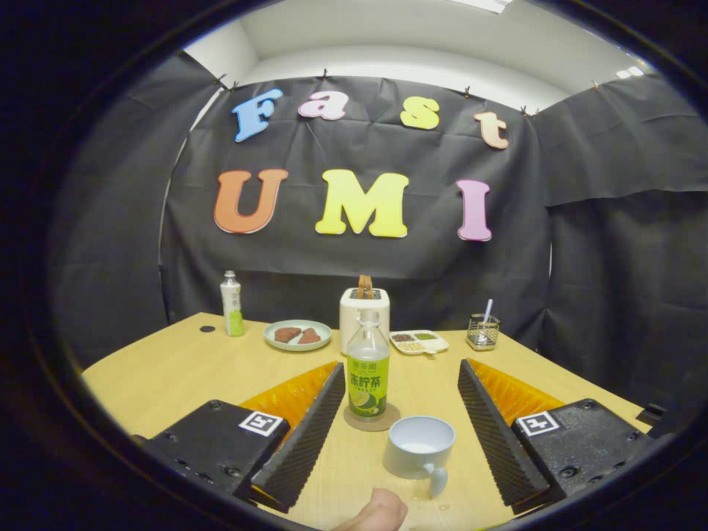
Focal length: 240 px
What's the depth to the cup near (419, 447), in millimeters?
165 millimeters
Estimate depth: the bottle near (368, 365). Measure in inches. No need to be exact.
11 inches
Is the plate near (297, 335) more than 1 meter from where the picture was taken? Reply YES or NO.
NO
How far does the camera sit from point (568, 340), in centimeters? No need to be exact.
66 centimeters
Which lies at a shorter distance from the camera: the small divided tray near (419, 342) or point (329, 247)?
The small divided tray near (419, 342)
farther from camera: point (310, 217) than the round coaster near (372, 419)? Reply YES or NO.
YES
